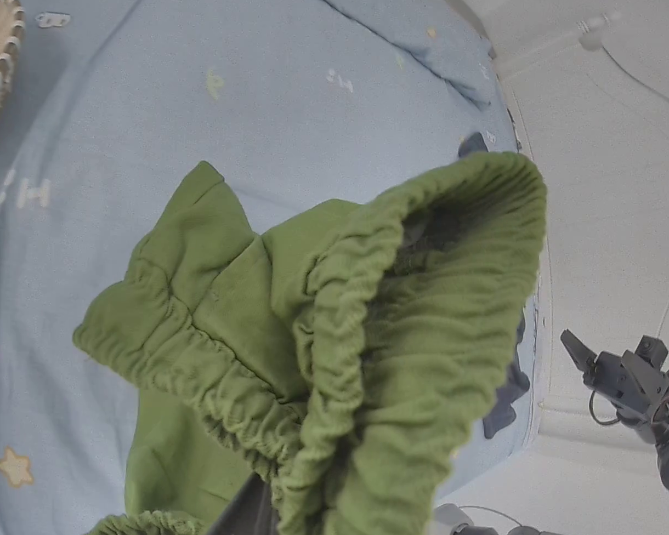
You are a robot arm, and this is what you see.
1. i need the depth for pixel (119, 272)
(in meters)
Approximately 0.204 metres.
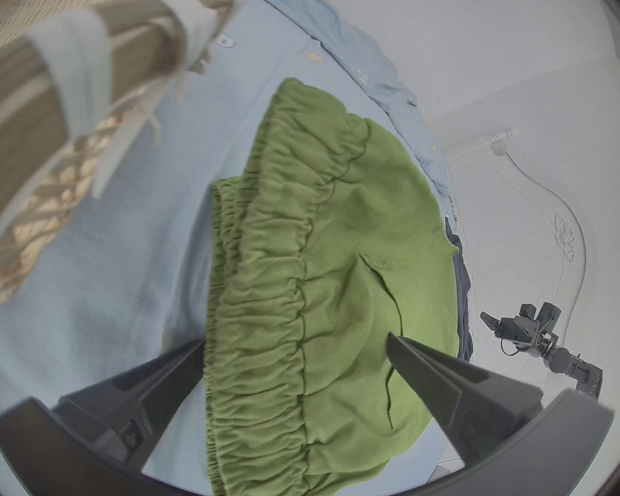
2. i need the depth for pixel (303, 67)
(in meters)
Approximately 0.193 metres.
